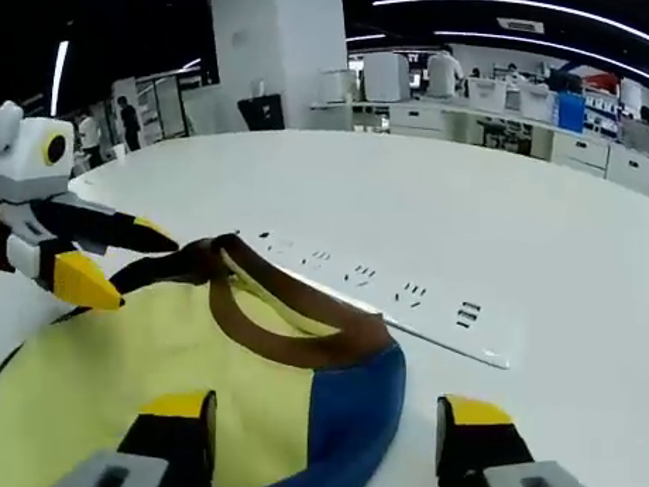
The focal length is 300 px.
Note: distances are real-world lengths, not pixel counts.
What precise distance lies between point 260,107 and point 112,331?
7.821ft

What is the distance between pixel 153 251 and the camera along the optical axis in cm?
23.1

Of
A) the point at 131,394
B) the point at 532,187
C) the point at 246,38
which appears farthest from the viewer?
the point at 246,38

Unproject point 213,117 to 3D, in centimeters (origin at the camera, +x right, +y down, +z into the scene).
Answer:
(-124.8, -143.8, 300.2)

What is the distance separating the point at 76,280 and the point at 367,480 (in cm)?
16.8

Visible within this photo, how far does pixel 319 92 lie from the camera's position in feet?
7.358

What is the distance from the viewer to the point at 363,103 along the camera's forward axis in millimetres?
2016

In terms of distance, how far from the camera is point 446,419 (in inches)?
3.09

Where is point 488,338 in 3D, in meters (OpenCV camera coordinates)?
(0.101, 0.057, 0.156)

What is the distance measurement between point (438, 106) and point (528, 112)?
63.3cm

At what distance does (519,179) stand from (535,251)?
24.8 centimetres

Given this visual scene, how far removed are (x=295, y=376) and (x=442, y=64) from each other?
164.49 inches

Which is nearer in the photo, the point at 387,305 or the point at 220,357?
the point at 220,357

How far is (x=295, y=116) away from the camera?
2.432 meters

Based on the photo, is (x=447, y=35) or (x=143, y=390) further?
(x=447, y=35)

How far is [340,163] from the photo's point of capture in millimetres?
517

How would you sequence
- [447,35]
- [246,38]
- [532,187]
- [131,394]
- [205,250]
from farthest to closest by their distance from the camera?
[447,35], [246,38], [532,187], [205,250], [131,394]

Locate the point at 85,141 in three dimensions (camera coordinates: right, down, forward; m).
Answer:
(-4.220, -1.865, 3.786)

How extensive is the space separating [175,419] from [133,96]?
625.2 cm

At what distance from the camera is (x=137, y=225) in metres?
0.224

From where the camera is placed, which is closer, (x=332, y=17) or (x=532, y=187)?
(x=532, y=187)

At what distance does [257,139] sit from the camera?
89.0cm

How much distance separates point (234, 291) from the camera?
0.199m
